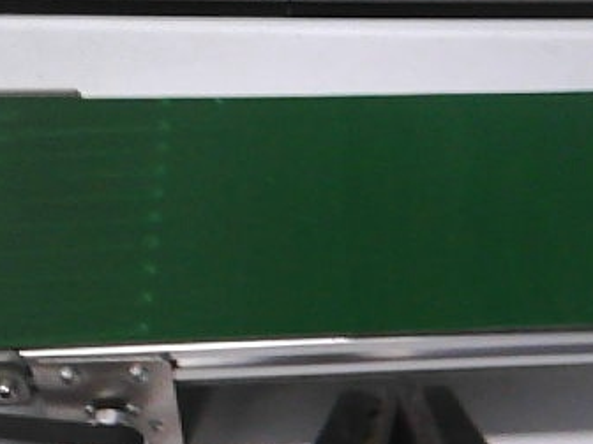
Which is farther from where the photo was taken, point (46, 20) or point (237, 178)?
point (46, 20)

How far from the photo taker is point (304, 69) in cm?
56.5

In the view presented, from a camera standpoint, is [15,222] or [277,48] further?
[277,48]

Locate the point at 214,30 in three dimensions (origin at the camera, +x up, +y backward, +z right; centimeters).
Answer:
(12.8, -59.5, -5.4)

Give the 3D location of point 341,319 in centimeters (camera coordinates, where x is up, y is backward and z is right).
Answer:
(-3.8, -33.1, 1.7)

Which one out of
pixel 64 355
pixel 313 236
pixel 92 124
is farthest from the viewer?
pixel 92 124

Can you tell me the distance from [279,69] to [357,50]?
2.18 inches

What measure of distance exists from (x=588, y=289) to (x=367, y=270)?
3.51 inches

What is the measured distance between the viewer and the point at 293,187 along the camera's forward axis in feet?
1.262

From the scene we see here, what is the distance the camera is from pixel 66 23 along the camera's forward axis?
60.0cm

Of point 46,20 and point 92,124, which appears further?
point 46,20

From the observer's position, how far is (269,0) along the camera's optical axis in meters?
0.605

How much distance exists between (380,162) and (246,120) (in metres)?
0.069

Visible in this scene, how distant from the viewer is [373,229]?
1.198 feet

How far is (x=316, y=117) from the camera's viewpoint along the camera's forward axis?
419mm

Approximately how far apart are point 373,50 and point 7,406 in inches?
13.54

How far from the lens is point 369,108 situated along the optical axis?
0.422 m

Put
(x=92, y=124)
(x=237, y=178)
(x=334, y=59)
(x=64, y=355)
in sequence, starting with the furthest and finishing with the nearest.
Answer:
(x=334, y=59), (x=92, y=124), (x=237, y=178), (x=64, y=355)

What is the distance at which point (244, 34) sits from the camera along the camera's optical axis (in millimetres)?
592

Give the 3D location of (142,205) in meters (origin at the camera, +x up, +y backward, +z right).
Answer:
(0.007, -0.379, -0.065)

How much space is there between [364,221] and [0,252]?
0.480 ft

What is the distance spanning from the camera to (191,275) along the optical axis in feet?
1.147

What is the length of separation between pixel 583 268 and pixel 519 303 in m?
0.034
